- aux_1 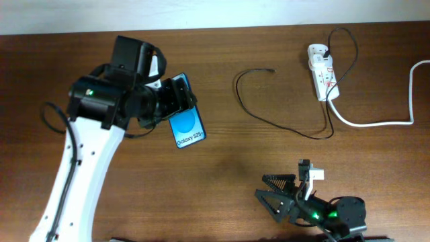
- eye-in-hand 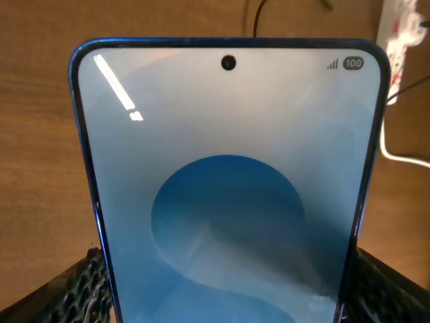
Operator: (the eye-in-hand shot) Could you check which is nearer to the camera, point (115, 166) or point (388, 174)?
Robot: point (115, 166)
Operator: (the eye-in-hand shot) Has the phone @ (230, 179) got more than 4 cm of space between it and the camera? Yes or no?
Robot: yes
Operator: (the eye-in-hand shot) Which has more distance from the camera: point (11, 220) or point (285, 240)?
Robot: point (11, 220)
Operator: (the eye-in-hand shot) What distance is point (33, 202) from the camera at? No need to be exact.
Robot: around 32 cm
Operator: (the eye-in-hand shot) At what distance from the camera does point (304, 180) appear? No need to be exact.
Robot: around 8 cm
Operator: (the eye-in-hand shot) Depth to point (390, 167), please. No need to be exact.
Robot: around 59 cm
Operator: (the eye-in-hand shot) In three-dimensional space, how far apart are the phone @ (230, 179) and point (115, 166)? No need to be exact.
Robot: around 3 cm
